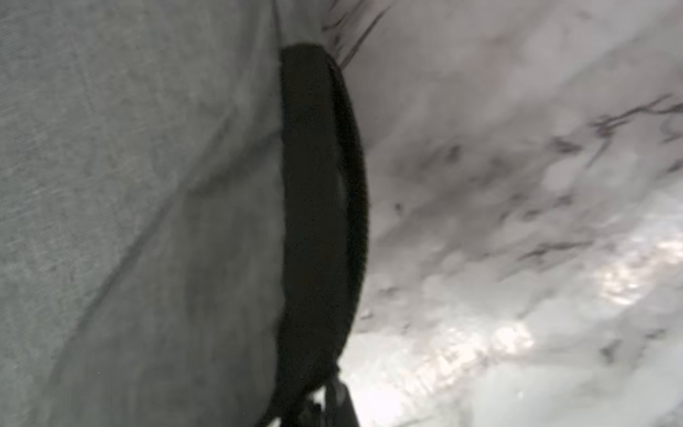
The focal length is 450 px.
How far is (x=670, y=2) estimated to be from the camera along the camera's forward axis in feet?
0.340

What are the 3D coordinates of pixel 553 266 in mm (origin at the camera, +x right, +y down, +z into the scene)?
(56, 12, 125)

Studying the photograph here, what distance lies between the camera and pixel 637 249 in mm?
118

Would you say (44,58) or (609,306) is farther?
(609,306)

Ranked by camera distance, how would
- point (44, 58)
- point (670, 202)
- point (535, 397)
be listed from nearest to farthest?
point (44, 58), point (670, 202), point (535, 397)

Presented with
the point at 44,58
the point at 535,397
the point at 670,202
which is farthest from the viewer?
the point at 535,397

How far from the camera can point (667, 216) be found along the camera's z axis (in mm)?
114

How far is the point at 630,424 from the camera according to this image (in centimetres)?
12.9

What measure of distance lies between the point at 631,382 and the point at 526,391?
0.026 m

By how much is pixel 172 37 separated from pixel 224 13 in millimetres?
12

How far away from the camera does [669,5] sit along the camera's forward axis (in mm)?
104

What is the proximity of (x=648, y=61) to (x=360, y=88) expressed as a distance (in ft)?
0.234

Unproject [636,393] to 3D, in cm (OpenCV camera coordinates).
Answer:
(7.7, 4.3, 12.6)

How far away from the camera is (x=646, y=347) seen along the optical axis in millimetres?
123

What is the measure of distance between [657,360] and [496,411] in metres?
0.044

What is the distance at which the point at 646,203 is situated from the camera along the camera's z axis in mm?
115

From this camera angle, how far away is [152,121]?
9.0 cm

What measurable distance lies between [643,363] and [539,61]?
0.255ft

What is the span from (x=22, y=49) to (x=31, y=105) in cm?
1.1

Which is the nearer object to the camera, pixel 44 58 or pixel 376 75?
pixel 44 58

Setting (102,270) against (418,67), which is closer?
(102,270)

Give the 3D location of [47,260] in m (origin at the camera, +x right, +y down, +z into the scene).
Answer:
(-0.061, 0.009, 0.092)

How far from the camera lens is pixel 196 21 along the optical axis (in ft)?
0.294
